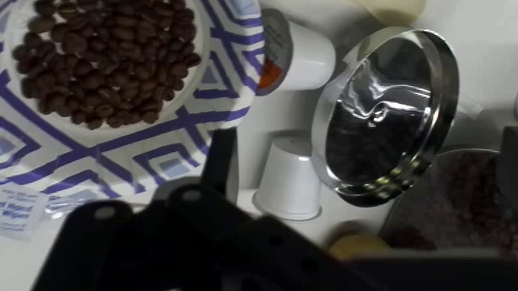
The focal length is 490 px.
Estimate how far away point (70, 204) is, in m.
0.289
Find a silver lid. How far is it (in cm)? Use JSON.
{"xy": [386, 106], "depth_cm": 35.5}
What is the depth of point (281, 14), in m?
0.270
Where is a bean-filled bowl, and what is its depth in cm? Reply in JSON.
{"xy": [99, 36], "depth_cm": 25.4}
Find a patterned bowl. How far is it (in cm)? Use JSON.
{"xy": [58, 158], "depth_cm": 25.3}
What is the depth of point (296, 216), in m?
0.329
